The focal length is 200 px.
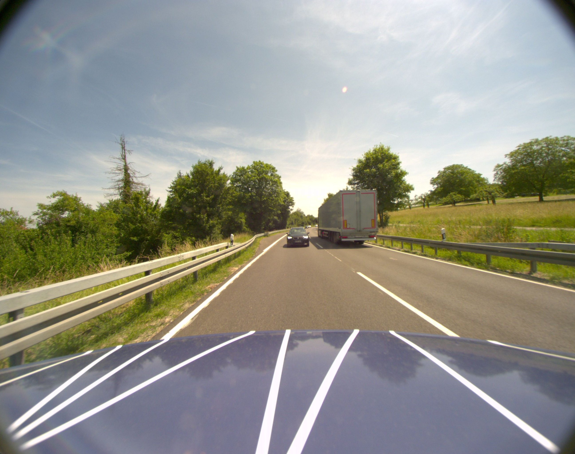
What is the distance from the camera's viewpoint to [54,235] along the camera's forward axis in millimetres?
10961

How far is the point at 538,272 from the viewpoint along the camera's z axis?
6176 mm

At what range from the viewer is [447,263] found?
8.33 metres

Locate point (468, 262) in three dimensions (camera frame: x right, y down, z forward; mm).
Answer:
(7083, 1316, 7967)

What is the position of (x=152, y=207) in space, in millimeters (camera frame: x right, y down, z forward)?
(-14056, -2288, 20924)

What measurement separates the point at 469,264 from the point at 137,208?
80.1 ft

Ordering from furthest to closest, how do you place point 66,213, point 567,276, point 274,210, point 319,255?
point 274,210, point 66,213, point 319,255, point 567,276

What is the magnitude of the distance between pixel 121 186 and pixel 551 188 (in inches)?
2768

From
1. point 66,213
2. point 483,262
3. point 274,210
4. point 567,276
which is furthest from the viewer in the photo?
point 274,210

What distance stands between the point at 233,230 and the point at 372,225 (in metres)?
32.7

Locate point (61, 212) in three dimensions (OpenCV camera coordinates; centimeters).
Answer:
(-1341, -101, 1189)

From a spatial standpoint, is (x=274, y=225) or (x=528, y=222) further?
(x=274, y=225)

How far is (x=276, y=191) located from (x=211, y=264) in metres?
32.5

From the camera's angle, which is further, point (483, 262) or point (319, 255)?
point (319, 255)

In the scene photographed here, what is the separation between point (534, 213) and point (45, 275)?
33100 mm

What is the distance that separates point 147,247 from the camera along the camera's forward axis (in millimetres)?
19394

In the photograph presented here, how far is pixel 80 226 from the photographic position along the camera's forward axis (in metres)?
12.3

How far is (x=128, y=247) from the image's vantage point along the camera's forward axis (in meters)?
18.6

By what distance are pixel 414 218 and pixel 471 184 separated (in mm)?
36325

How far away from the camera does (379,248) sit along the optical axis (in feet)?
46.4

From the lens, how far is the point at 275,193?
39922 millimetres

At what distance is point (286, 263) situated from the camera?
30.0 ft

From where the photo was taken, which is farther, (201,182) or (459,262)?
(201,182)
